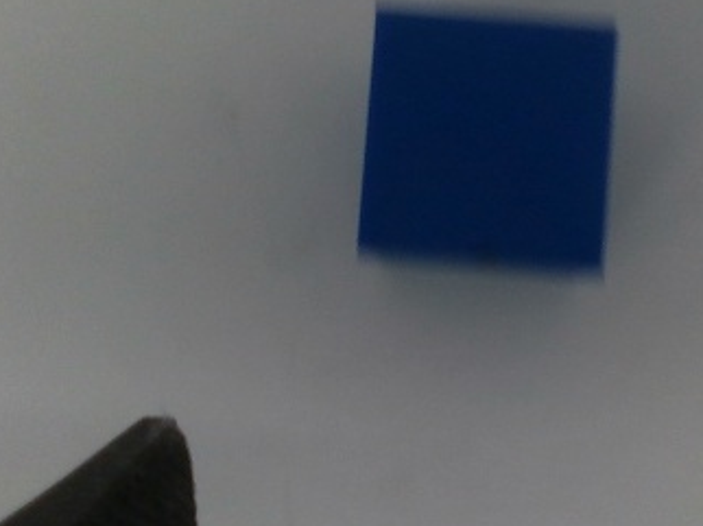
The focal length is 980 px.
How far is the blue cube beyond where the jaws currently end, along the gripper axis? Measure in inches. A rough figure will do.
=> 3 inches
